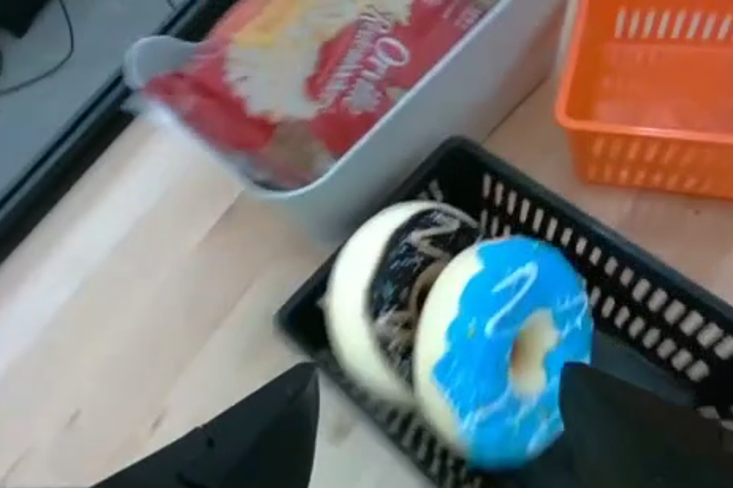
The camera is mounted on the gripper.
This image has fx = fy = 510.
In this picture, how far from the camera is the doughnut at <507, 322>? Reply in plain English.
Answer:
Somewhere near 0.169 meters.
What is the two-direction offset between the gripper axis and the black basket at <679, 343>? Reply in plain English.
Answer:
It's 0.102 meters to the right and 0.031 meters down.
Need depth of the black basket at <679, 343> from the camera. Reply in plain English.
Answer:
Depth: 0.197 meters.
